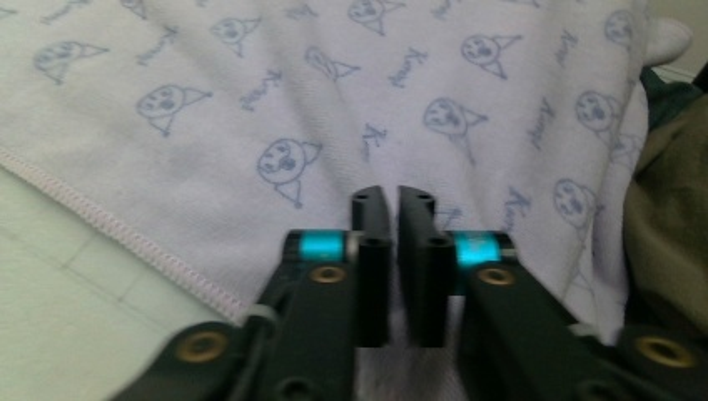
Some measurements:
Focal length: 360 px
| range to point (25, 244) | 12.0 centimetres |
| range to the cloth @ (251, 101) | 15.3 centimetres |
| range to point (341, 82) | 15.6 centimetres |
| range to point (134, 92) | 15.5 centimetres |
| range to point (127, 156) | 13.8 centimetres |
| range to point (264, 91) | 15.5 centimetres |
